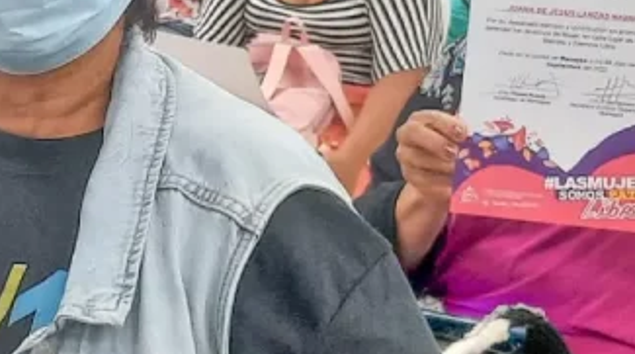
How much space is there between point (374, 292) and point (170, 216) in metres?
0.18

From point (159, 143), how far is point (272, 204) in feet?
0.37

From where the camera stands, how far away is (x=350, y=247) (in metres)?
1.08

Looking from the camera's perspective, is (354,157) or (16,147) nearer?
(16,147)

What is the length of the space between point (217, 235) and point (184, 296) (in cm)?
6

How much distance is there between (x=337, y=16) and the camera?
9.47ft

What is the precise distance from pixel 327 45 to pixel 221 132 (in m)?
1.82

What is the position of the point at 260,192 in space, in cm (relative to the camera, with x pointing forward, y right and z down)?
(107, -5, 1)

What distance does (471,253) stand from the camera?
1828mm

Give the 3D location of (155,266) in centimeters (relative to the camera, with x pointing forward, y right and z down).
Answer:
(106, -13, 7)

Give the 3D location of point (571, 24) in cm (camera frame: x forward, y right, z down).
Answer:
(150, 29, -18)

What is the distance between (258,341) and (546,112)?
0.61m

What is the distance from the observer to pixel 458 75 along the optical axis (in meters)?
1.83

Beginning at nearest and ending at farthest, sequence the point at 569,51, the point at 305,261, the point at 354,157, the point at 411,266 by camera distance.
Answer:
the point at 305,261 → the point at 569,51 → the point at 411,266 → the point at 354,157

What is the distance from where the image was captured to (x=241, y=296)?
3.46ft

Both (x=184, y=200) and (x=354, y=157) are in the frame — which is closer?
(x=184, y=200)

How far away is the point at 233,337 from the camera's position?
1.05m

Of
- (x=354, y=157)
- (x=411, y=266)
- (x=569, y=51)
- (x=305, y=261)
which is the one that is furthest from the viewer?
(x=354, y=157)

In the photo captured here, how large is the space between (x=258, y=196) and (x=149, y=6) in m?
0.30

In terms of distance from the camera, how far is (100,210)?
1.07 m

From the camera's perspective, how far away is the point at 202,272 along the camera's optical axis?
3.49 feet

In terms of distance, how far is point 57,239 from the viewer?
1100 mm

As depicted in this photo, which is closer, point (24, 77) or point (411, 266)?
point (24, 77)
